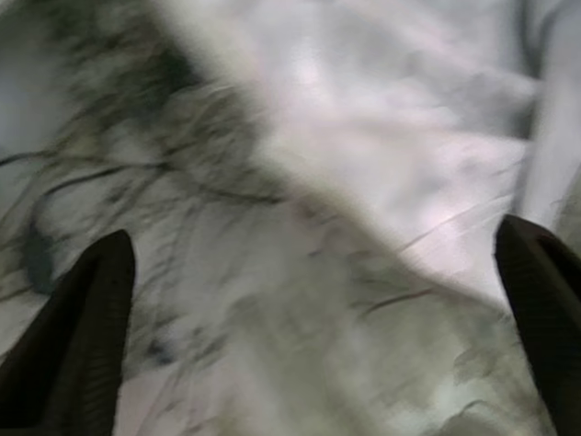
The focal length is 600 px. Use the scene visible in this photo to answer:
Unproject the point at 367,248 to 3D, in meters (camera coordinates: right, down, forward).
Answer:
(0.027, 0.011, 0.211)

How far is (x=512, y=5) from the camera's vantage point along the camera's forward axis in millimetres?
274

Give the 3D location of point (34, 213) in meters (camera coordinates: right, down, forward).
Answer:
(-0.070, -0.001, 0.159)

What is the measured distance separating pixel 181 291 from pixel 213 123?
0.054m

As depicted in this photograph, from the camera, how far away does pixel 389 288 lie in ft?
0.699

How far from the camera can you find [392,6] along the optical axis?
0.872ft

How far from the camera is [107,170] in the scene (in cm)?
17.3

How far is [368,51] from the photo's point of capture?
253 millimetres

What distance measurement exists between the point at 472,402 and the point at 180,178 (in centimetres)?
13.5

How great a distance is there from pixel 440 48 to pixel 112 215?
0.171 m

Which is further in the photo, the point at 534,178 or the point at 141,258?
the point at 534,178

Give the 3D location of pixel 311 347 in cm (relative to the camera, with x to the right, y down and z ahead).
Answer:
(0.7, 4.3, 19.3)

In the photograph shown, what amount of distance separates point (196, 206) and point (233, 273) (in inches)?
0.93

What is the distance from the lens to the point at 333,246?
204mm

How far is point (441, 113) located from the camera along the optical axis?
26.5 centimetres

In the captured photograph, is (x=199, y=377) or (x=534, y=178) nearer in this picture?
(x=199, y=377)

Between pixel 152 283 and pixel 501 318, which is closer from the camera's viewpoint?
pixel 152 283

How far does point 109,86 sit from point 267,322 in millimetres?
87

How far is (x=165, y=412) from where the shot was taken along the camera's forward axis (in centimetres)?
16.4

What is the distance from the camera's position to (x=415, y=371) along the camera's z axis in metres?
0.211

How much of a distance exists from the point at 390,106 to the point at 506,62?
0.064 meters
